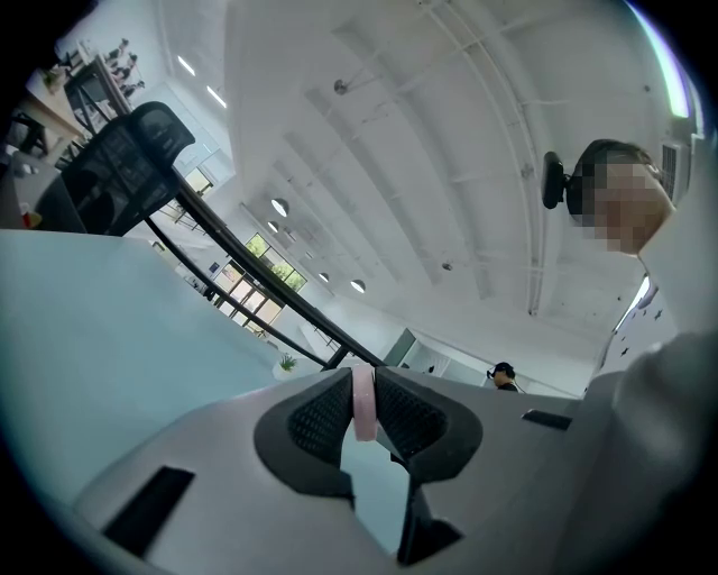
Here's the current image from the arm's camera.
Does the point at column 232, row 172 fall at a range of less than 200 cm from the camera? nope
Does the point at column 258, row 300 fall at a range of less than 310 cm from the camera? nope
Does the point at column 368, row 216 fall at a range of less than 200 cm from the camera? nope
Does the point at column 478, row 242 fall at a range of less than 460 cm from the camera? yep
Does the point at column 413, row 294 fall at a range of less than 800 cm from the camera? yep
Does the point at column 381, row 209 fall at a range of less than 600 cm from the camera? yep
